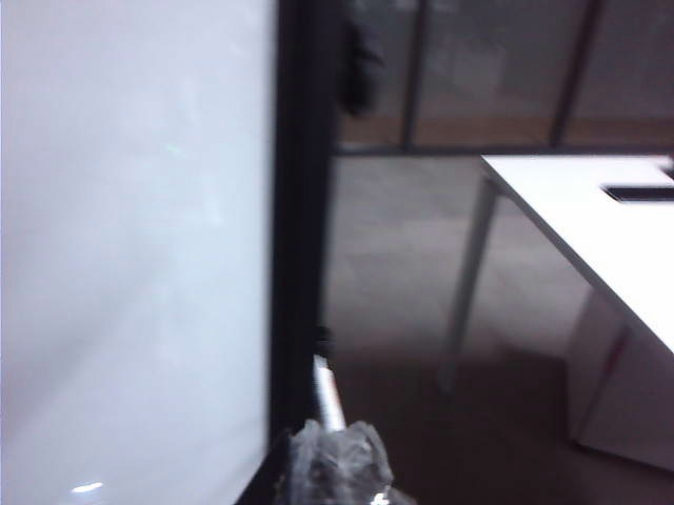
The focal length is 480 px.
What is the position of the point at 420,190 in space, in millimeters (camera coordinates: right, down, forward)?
(457, -353, 2810)

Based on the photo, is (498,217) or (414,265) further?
(498,217)

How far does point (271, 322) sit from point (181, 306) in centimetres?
6.4

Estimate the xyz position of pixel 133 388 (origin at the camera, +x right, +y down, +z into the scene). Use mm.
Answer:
(-153, 100, 350)

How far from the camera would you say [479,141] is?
3310 mm

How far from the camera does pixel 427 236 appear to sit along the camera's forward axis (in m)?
2.35

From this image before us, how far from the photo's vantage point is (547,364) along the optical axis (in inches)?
64.55

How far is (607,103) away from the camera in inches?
126.01

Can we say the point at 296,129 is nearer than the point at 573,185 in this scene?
Yes

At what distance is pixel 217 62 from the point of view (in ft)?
0.82

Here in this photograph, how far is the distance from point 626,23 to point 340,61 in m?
3.47

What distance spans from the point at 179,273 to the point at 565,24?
131.92 inches

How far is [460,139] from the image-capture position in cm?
328.4

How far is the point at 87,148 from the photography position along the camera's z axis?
257 millimetres

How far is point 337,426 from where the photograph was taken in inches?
13.93

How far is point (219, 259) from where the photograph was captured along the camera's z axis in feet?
1.02

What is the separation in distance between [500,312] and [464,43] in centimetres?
187.9

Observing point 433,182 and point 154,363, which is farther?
point 433,182

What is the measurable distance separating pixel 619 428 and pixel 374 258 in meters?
1.13

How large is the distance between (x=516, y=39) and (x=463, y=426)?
99.23 inches

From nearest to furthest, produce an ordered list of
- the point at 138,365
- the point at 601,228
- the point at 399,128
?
the point at 138,365 → the point at 601,228 → the point at 399,128

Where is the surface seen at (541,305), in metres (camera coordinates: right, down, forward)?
(0.793, 0.218, 1.916)

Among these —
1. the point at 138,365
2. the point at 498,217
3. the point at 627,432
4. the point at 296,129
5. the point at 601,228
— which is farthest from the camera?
the point at 498,217
